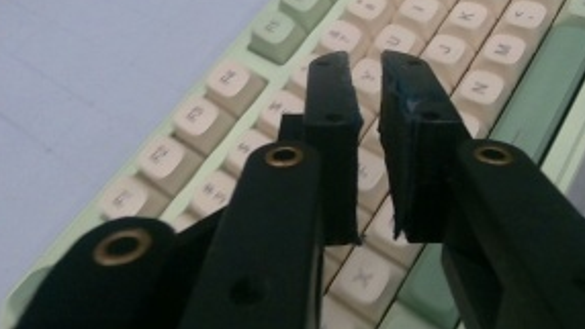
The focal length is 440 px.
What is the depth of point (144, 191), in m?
0.152
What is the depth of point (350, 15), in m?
0.179
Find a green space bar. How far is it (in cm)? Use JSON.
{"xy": [530, 121], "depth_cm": 14.7}
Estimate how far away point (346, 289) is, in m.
0.129
